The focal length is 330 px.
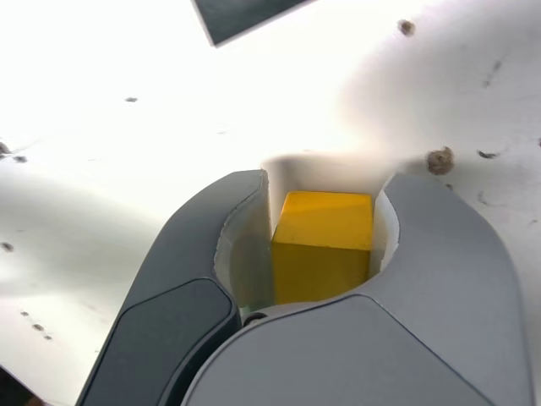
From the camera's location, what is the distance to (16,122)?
0.629 ft

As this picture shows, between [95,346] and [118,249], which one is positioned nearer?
[118,249]

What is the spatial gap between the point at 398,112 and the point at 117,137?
143 mm

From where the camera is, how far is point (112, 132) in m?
0.178

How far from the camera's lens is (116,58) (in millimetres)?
154

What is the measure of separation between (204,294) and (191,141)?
112mm

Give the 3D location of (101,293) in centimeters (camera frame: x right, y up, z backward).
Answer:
(-13.7, -7.4, -27.0)

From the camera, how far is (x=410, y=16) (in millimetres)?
116

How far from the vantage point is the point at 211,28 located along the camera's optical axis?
13.6 cm

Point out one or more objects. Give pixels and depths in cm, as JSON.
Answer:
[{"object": "yellow cube", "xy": [323, 245], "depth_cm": 12.4}]

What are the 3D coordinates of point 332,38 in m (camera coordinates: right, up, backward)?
(0.025, 0.063, -0.126)

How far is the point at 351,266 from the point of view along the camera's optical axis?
0.122 metres

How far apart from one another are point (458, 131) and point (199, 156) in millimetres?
120

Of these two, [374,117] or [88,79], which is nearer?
[374,117]

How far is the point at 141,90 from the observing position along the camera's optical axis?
15.9 cm

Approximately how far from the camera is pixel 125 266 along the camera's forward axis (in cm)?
24.0

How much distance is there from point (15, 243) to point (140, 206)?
0.141 meters

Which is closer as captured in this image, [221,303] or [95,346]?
[221,303]
